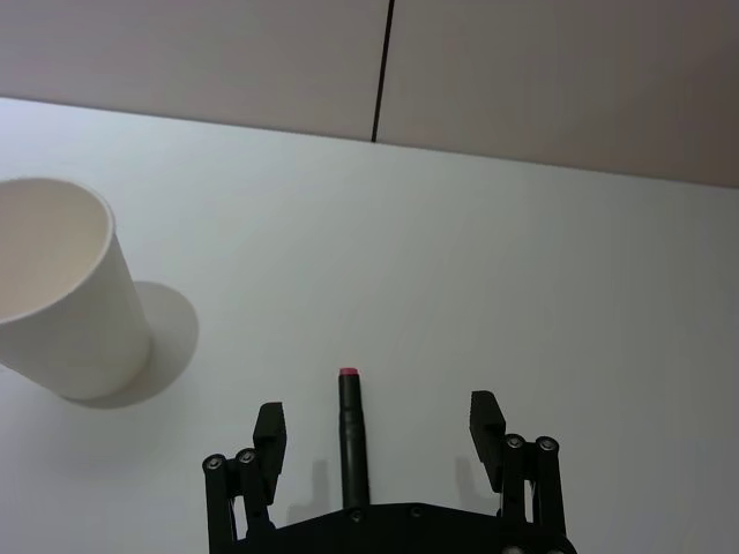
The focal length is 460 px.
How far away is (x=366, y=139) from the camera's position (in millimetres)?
517

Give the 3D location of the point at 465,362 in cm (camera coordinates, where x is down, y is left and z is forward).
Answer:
(7.3, -8.0, 38.7)

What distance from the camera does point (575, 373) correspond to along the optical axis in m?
0.395

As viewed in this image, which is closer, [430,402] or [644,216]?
[430,402]

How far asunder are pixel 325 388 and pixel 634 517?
0.252m

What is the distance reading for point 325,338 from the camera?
385 millimetres

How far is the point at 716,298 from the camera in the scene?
0.463 metres

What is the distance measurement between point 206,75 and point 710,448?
581 mm

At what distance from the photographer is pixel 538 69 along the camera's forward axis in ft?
1.460

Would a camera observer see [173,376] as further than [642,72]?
No

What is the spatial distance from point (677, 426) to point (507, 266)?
0.199 metres

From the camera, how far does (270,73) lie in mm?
459

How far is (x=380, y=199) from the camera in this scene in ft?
1.586

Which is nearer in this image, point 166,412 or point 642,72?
point 166,412

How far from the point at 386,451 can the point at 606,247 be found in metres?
0.326

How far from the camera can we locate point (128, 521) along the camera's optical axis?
0.947 ft

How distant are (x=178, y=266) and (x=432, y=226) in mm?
249

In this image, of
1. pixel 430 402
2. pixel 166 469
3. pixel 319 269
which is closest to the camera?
pixel 166 469

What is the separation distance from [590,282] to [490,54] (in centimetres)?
24.5

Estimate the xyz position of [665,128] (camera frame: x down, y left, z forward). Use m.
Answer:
(-0.162, -0.321, 0.491)

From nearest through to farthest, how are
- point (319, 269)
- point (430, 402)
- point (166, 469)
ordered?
point (166, 469) < point (430, 402) < point (319, 269)

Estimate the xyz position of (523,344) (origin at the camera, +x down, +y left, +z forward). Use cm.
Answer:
(6.1, -13.6, 40.5)

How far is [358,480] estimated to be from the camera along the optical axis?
0.987 ft
